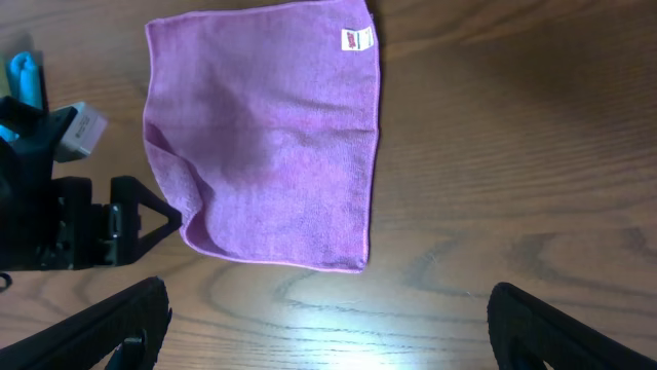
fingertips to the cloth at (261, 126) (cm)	30.6
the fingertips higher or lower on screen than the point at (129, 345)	higher
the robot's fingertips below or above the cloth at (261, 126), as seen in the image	below
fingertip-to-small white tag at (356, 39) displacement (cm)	3.0 right, 6.4 up, 30.4 forward
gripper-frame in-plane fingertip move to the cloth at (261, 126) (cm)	7.4 left, 2.7 down
